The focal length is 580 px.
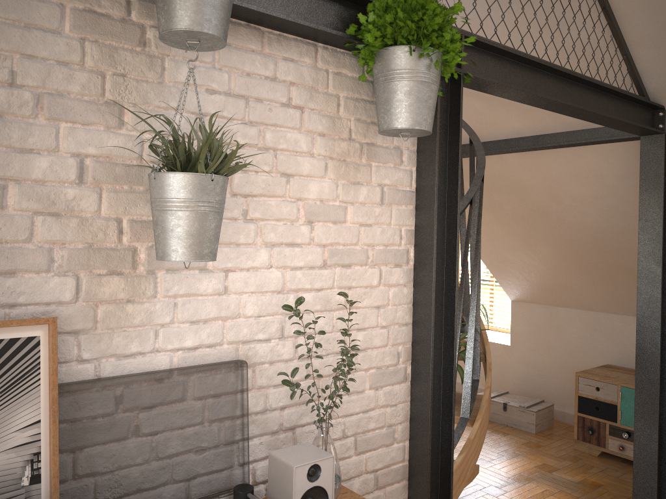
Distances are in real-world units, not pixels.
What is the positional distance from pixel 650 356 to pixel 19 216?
3.28m

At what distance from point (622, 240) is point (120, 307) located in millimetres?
3925

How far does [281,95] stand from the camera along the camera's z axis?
68.9 inches

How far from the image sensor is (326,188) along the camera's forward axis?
186 centimetres

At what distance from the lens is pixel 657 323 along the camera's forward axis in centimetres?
324

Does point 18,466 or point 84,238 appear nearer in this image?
point 18,466

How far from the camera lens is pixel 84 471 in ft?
4.51

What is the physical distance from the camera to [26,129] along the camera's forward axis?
1317mm

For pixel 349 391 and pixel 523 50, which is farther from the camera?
pixel 523 50

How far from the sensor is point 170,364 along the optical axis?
1.54 metres

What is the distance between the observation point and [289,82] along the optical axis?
5.80 feet

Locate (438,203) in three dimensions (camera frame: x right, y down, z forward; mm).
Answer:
(390, -82, 2137)

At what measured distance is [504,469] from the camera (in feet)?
14.2

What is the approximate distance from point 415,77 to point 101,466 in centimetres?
136

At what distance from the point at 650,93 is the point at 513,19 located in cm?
87

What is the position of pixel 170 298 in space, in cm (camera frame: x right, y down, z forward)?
(-43, 20, 154)

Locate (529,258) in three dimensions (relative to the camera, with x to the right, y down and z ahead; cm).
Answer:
(176, 30, 517)

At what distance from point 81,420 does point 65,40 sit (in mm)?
906

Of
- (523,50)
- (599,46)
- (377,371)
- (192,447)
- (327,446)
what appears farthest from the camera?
(523,50)

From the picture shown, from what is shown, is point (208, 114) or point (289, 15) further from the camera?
point (289, 15)

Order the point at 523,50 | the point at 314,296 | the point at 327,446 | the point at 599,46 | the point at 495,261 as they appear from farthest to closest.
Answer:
the point at 495,261 → the point at 523,50 → the point at 599,46 → the point at 314,296 → the point at 327,446

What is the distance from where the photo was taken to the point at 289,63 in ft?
5.79

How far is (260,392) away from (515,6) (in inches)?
103
